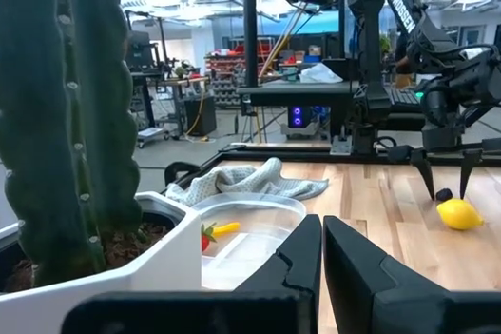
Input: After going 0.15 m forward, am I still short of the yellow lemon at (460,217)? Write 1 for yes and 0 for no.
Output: 1
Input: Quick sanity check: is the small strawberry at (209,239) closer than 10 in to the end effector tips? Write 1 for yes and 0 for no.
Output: 0
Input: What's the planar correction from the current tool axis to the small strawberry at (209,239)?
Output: Left by 0.138 m and down by 0.195 m
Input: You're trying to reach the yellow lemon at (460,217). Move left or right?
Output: Right
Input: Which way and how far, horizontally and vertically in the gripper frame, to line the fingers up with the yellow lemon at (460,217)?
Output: Right by 0.244 m and down by 0.166 m
